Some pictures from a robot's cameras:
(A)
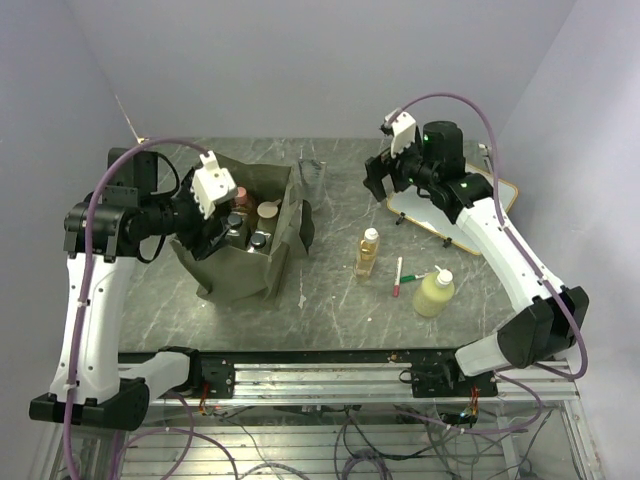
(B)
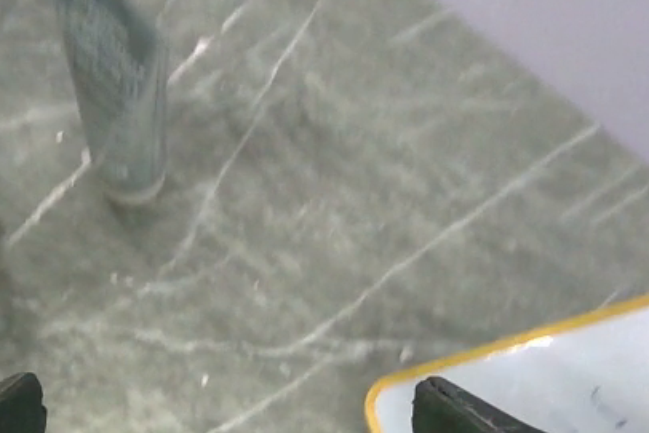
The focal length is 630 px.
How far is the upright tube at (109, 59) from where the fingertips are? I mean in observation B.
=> 207 millimetres
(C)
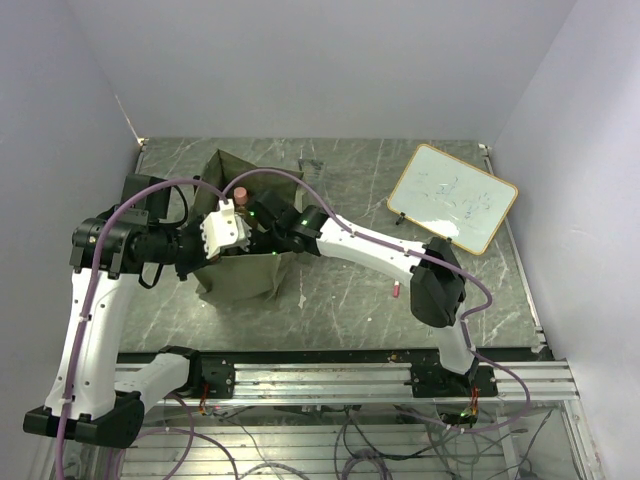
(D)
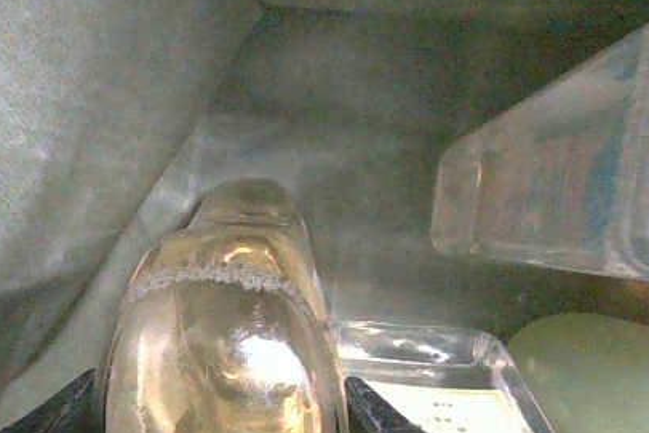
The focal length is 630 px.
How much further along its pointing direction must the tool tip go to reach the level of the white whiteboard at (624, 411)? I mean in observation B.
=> 92 millimetres
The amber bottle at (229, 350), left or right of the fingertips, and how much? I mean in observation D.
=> left 1 millimetre
